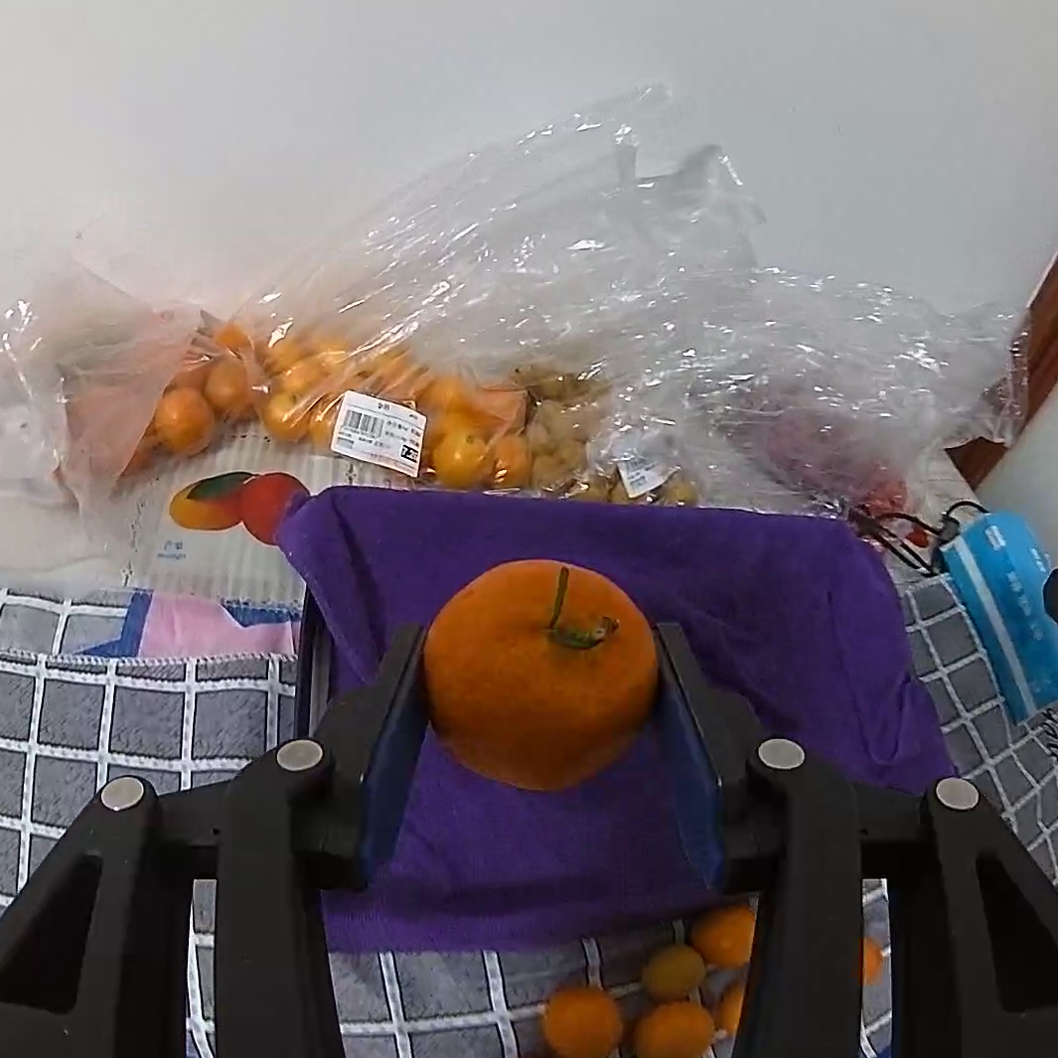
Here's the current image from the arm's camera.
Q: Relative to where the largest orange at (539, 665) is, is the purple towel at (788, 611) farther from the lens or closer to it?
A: Farther
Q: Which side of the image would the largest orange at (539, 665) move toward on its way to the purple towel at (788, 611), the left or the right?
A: Right
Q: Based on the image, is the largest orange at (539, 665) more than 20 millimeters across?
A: Yes
